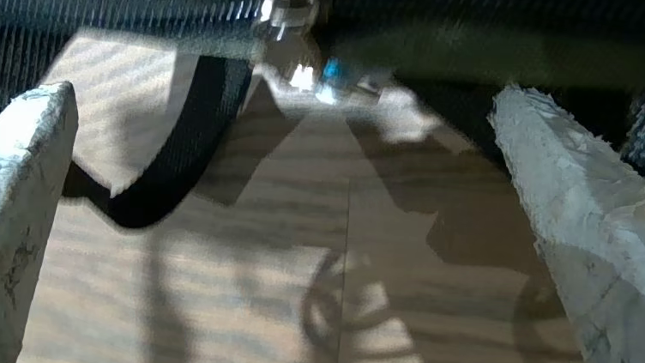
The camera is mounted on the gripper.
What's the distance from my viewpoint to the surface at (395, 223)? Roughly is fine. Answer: 26 cm
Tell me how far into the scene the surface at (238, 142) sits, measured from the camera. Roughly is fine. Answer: 26 cm
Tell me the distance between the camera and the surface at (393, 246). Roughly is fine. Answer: 27 cm
